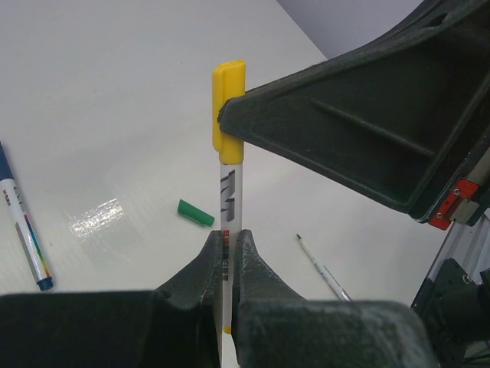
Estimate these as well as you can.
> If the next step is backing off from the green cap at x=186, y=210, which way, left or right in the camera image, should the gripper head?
right
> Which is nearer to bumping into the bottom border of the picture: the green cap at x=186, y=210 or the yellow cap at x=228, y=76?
the green cap
